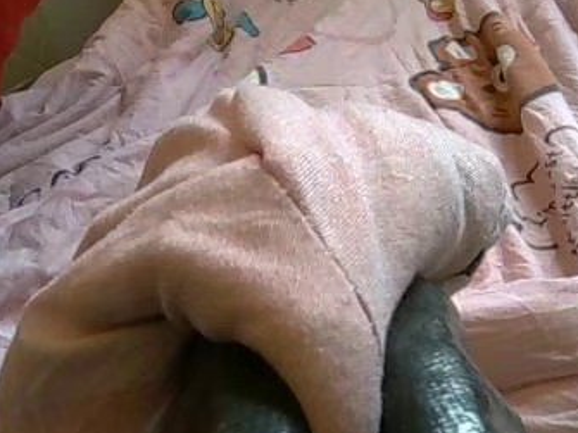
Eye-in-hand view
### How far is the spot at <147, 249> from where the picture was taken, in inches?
I'd estimate 2.9 in.

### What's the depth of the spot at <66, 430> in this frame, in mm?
It's about 89 mm away.

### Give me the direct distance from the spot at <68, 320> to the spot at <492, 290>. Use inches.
Somewhere around 14.1 in.

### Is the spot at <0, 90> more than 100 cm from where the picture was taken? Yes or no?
no

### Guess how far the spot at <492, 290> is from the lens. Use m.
Depth: 0.407 m.

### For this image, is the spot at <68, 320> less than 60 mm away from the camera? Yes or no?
no

